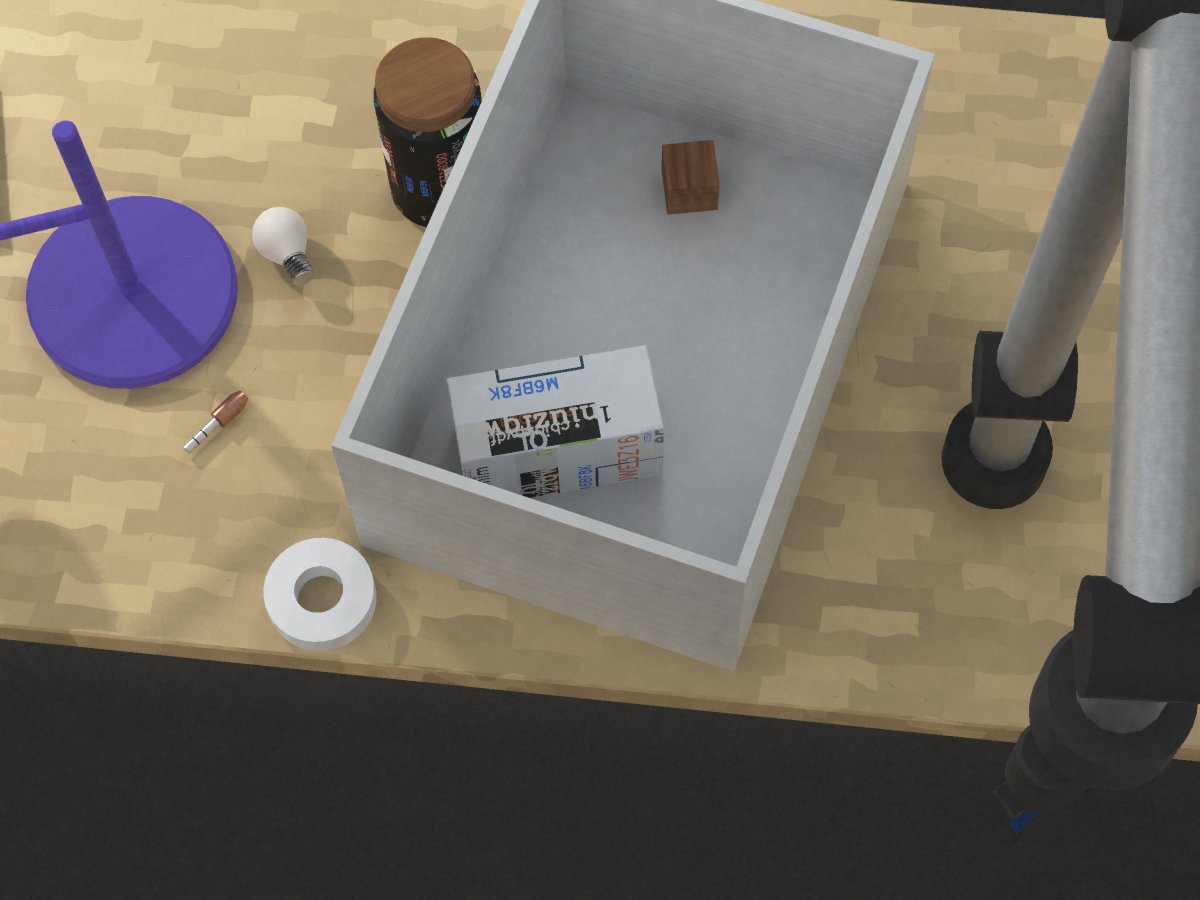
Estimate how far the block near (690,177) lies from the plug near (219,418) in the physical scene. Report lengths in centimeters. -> approximately 36 cm
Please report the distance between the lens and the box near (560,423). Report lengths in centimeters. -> approximately 155 cm
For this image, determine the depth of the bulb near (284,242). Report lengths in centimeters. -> approximately 166 cm
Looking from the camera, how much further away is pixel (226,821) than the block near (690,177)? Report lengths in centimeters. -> approximately 77 cm
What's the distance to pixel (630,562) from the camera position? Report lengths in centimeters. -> approximately 145 cm
